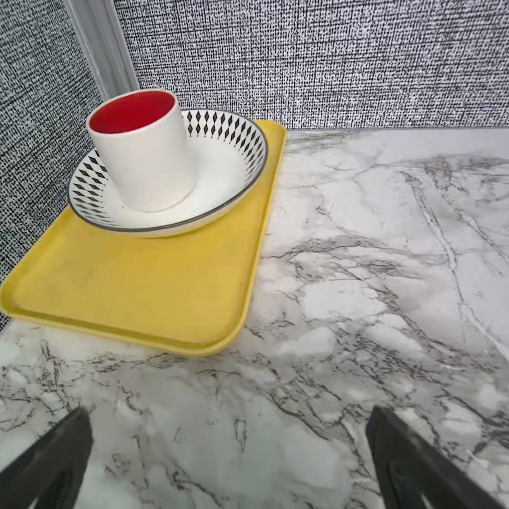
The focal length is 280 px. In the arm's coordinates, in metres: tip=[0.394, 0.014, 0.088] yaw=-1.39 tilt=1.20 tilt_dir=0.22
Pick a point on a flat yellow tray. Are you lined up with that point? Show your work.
Flat yellow tray: pixel (139, 286)
Spot straight below the gripper: (242, 464)
Error right in the image ≈ -0.079 m
Error up in the image ≈ 0.117 m
Image right, in the arm's axes = (cos(yaw), sin(yaw)) = (cos(-1.39), sin(-1.39)) = (0.180, -0.984)
Image up, in the arm's axes = (-sin(yaw), cos(yaw)) = (0.984, 0.180)
Move = error right × image right + error up × image up = -0.079 × (0.180, -0.984) + 0.117 × (0.984, 0.180) = (0.101, 0.099) m
Goal = tip + move = (0.394, 0.014) + (0.101, 0.099) = (0.495, 0.113) m
Length of the move = √(0.101² + 0.099²) = 0.141 m
Lined up (within 0.02 m)? 0.141 ≥ 0.02, so no
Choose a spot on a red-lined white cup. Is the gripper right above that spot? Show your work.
Red-lined white cup: pixel (149, 163)
Spot straight below the gripper: (242, 464)
Error right in the image ≈ -0.065 m
Error up in the image ≈ 0.193 m
Image right, in the arm's axes = (cos(yaw), sin(yaw)) = (cos(-1.39), sin(-1.39)) = (0.180, -0.984)
Image up, in the arm's axes = (-sin(yaw), cos(yaw)) = (0.984, 0.180)
Move = error right × image right + error up × image up = -0.065 × (0.180, -0.984) + 0.193 × (0.984, 0.180) = (0.178, 0.099) m
Goal = tip + move = (0.394, 0.014) + (0.178, 0.099) = (0.572, 0.113) m
Length of the move = √(0.178² + 0.099²) = 0.204 m
Lined up (within 0.02 m)? 0.204 ≥ 0.02, so no
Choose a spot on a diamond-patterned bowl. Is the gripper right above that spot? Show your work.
Diamond-patterned bowl: pixel (227, 172)
Spot straight below the gripper: (242, 464)
Error right in the image ≈ -0.002 m
Error up in the image ≈ 0.243 m
Image right, in the arm's axes = (cos(yaw), sin(yaw)) = (cos(-1.39), sin(-1.39)) = (0.180, -0.984)
Image up, in the arm's axes = (-sin(yaw), cos(yaw)) = (0.984, 0.180)
Move = error right × image right + error up × image up = -0.002 × (0.180, -0.984) + 0.243 × (0.984, 0.180) = (0.239, 0.046) m
Goal = tip + move = (0.394, 0.014) + (0.239, 0.046) = (0.633, 0.060) m
Length of the move = √(0.239² + 0.046²) = 0.243 m
Lined up (within 0.02 m)? 0.243 ≥ 0.02, so no
